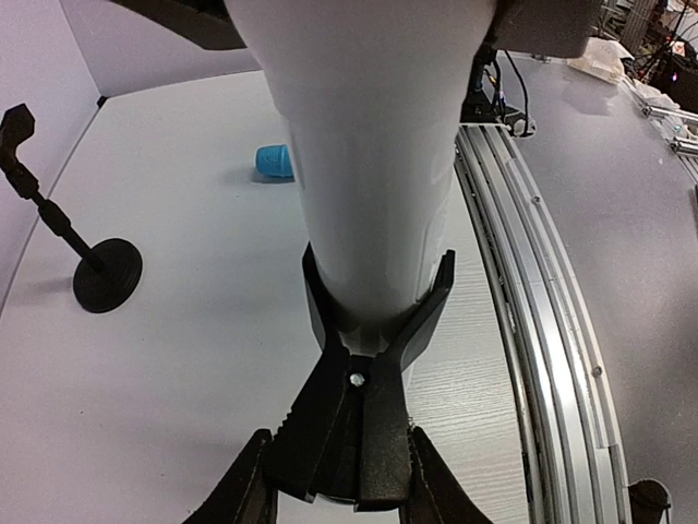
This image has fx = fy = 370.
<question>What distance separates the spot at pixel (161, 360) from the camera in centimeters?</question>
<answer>37.3 centimetres</answer>
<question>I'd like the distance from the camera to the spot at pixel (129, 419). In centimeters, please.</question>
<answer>33.5 centimetres</answer>
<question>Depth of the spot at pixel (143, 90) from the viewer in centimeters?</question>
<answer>70.3 centimetres</answer>
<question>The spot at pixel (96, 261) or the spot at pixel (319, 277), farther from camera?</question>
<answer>The spot at pixel (96, 261)</answer>
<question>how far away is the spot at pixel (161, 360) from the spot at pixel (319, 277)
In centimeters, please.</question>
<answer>34.5 centimetres</answer>
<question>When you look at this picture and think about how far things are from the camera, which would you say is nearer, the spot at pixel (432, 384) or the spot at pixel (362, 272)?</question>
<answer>The spot at pixel (362, 272)</answer>
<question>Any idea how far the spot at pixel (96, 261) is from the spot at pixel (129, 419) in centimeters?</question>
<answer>20.3 centimetres</answer>
